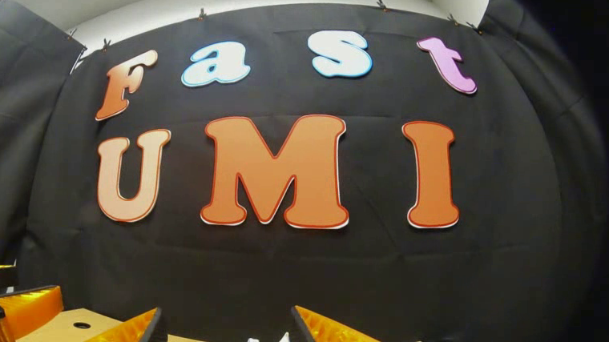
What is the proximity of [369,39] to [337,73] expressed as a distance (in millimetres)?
233

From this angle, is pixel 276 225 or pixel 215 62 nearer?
pixel 276 225

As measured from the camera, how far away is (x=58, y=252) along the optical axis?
499 millimetres

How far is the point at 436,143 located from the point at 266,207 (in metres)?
0.490

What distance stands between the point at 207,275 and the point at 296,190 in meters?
0.321

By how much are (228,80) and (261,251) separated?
562 millimetres

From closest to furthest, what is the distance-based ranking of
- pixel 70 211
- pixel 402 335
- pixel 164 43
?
pixel 402 335 → pixel 70 211 → pixel 164 43

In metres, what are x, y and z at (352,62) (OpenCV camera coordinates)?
(0.171, -0.372, 0.709)

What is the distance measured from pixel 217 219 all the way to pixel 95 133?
618mm

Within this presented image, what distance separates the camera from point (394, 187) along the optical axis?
23.33 inches

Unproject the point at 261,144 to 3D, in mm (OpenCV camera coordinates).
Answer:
(-103, -74, 621)

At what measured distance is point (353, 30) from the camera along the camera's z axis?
2.485ft

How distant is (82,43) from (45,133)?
67.9 centimetres

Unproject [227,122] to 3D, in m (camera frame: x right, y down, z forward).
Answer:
(-0.195, -0.148, 0.649)

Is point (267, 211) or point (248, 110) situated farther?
point (248, 110)

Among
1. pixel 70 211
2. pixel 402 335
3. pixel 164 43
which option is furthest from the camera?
pixel 164 43

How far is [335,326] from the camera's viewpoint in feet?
0.360

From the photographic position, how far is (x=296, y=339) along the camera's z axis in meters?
0.115

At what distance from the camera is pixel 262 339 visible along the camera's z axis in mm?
507

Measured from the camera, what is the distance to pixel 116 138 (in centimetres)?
66.7

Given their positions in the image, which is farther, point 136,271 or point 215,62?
point 215,62

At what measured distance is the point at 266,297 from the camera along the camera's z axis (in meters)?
0.532

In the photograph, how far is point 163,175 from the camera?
61.2 centimetres
